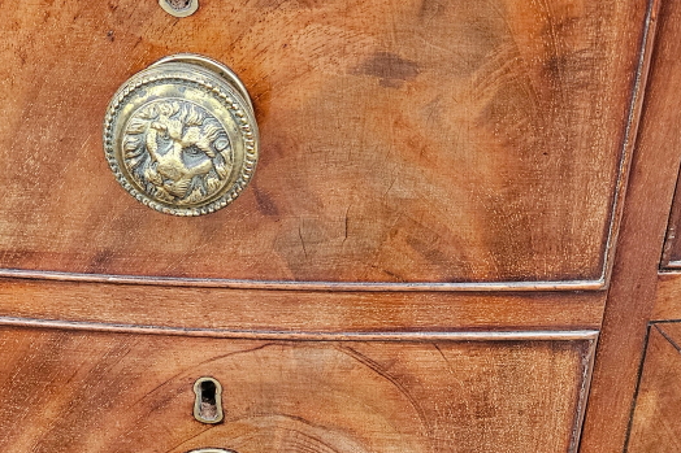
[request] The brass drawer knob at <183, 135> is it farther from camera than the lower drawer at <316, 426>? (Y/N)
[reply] N
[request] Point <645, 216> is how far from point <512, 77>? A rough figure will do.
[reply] 7 cm
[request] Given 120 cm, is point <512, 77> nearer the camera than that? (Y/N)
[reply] Y
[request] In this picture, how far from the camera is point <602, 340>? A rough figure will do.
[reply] 58 cm
